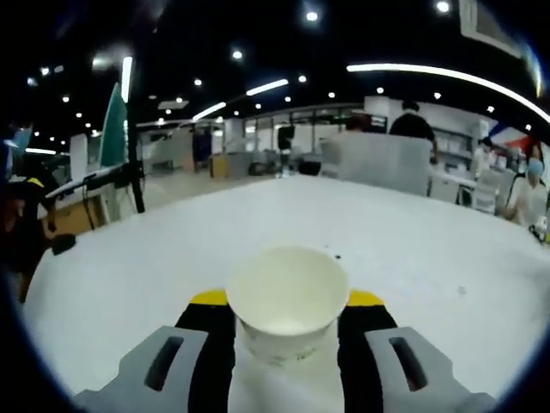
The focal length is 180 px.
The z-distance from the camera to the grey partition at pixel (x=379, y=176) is 0.739 metres.
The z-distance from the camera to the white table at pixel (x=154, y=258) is 0.234 metres.
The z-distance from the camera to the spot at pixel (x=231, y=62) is 2.701 metres.
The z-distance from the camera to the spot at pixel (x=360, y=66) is 2.304 metres.
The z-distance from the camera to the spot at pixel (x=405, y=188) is 0.664 metres.
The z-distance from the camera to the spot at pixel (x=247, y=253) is 0.268 metres.
